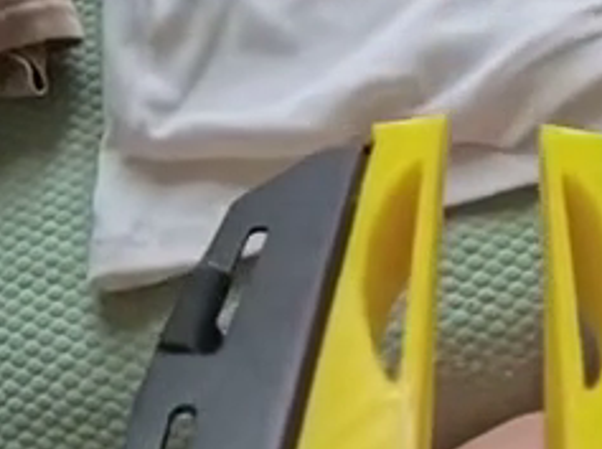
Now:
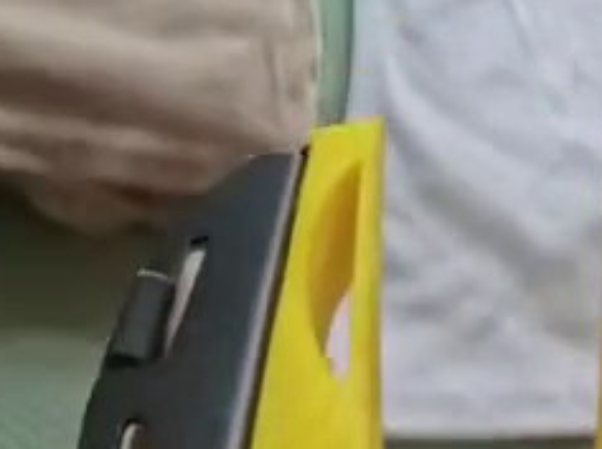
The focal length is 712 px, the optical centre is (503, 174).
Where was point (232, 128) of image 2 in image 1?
out of view
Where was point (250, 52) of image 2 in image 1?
out of view
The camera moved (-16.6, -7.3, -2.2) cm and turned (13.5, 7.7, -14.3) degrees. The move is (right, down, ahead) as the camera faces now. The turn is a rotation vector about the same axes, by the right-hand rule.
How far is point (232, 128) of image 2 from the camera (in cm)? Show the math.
Match in image 1: out of view, so can't triangulate
Estimated depth: about 30.9 cm
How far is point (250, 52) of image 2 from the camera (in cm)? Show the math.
Match in image 1: out of view, so can't triangulate
Estimated depth: about 32.8 cm
